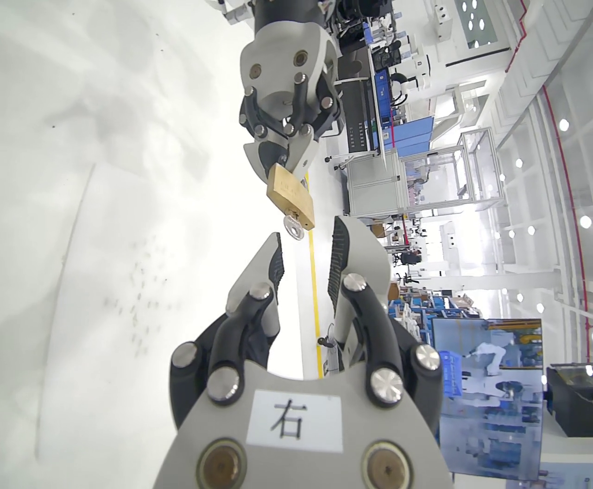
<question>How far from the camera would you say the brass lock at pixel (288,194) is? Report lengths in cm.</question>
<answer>15.2 cm</answer>
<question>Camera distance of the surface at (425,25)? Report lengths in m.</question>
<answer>5.145 m</answer>
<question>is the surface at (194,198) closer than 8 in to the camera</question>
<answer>no</answer>
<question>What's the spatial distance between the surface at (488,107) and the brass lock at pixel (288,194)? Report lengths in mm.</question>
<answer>8274 mm</answer>
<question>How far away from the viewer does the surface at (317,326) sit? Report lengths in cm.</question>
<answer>233.1 cm</answer>
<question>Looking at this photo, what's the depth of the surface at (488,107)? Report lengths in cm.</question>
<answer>567.8 cm</answer>
